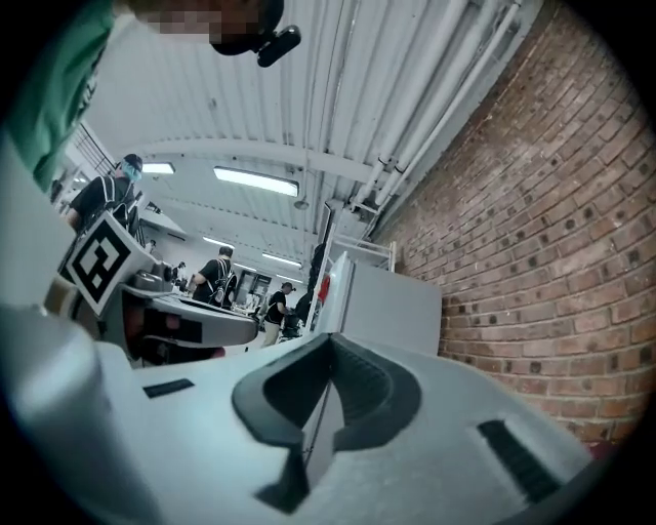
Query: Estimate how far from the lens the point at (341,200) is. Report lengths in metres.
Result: 2.27
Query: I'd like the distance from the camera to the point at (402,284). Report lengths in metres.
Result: 0.66
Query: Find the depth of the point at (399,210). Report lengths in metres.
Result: 1.61
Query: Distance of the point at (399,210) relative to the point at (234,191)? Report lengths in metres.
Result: 2.78
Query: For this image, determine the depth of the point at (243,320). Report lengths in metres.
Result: 0.13
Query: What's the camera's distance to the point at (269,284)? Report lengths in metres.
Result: 4.02
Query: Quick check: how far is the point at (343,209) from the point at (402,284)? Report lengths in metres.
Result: 1.55
